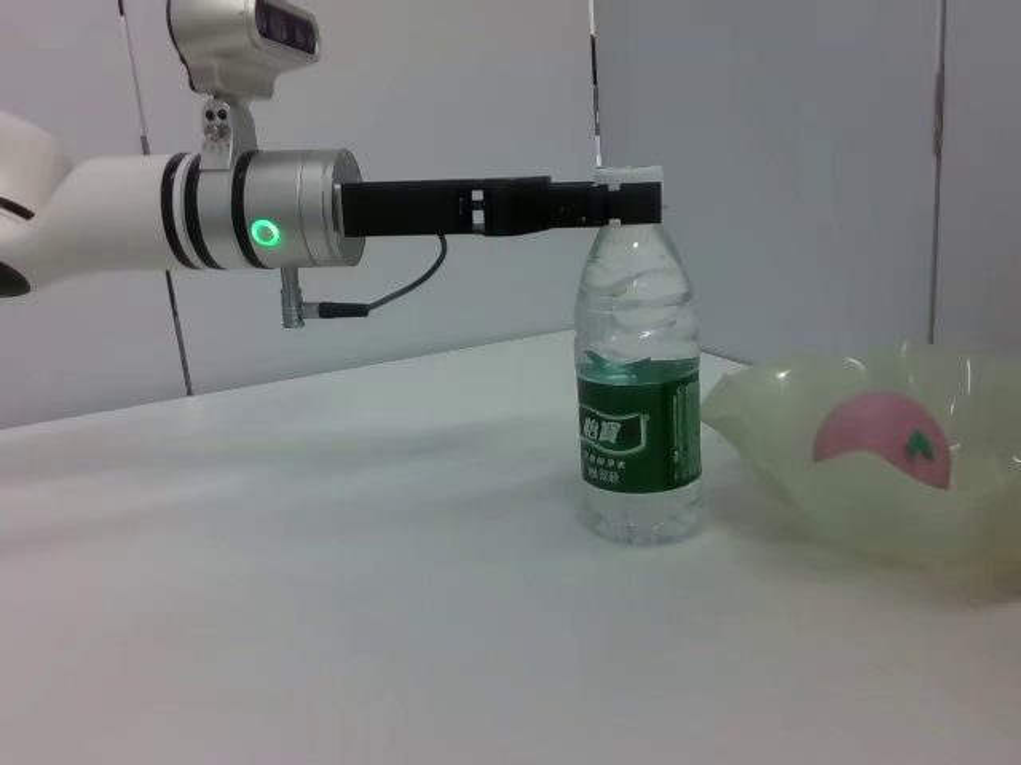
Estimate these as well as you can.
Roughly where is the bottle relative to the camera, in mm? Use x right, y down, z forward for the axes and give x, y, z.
(52, -26, 439)
